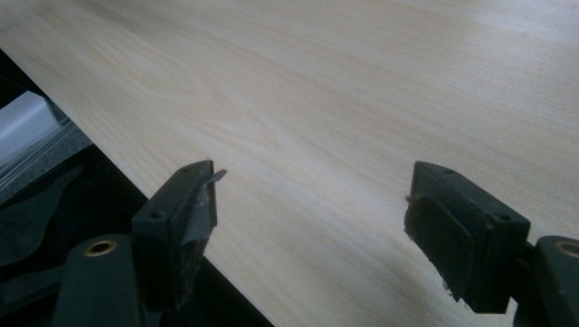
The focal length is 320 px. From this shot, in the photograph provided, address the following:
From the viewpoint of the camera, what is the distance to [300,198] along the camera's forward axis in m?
0.147

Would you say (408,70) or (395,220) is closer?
(395,220)

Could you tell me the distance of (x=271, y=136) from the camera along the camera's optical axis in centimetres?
16.9

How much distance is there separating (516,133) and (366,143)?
0.065 m

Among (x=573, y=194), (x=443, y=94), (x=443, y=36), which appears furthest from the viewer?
(x=443, y=36)

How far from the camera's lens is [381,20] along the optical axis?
0.198m

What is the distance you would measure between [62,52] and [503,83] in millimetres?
315

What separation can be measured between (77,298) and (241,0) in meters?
0.242

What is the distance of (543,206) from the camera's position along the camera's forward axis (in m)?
0.125

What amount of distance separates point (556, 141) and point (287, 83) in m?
0.132

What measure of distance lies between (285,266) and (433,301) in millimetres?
57

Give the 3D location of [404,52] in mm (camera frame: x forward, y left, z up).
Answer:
(181, -66, 64)

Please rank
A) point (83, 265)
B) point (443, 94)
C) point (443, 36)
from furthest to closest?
point (443, 36) → point (443, 94) → point (83, 265)

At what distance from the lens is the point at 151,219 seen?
0.213 feet

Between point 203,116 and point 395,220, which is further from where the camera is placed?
point 203,116

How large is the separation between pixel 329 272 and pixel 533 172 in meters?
0.095

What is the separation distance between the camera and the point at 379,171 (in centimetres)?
14.6

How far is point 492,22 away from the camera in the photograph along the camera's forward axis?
17.9cm

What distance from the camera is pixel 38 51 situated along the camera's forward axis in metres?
0.264

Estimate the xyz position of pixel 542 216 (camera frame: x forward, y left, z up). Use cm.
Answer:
(12.3, -9.8, -2.0)

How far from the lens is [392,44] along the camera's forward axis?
18.6 centimetres

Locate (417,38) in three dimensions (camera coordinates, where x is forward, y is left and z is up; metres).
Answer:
(0.185, -0.075, 0.074)
